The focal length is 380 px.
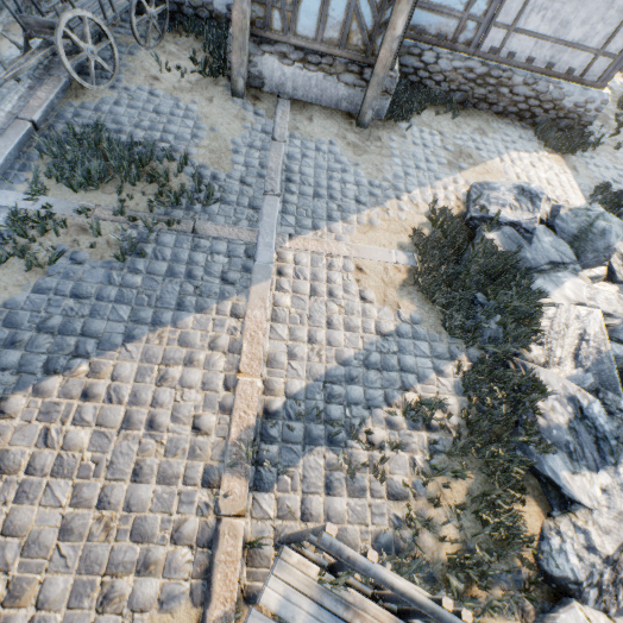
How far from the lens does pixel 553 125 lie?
28.8ft

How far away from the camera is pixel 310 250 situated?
229 inches

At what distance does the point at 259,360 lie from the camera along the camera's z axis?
4.73 metres

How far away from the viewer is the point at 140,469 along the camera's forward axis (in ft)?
13.0

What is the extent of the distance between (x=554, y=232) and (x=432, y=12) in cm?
517

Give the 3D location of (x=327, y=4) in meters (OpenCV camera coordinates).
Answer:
(0.28, -5.33, 6.28)

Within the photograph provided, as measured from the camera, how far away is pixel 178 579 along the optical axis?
3620mm

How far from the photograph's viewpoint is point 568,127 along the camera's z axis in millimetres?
9079

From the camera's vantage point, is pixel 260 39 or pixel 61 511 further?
pixel 260 39

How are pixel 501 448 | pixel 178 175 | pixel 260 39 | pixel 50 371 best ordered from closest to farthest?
1. pixel 50 371
2. pixel 501 448
3. pixel 178 175
4. pixel 260 39

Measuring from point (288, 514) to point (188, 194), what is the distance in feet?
14.8

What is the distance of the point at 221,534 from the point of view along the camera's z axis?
3757 mm

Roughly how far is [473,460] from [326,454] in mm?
1809

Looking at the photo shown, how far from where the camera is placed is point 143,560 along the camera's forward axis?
11.9 ft

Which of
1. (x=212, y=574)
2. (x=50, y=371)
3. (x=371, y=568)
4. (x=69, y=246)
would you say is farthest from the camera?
(x=69, y=246)

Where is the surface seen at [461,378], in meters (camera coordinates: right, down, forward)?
(2.02, 0.89, 5.24)

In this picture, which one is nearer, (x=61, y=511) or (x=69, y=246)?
(x=61, y=511)

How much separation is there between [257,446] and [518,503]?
3.09m

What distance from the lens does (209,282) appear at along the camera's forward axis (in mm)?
5200

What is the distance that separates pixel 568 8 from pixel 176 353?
968cm

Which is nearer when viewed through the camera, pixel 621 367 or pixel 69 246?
pixel 69 246

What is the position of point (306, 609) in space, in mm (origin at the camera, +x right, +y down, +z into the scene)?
(-43, 2206, 2976)

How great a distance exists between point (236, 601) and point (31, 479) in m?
2.26
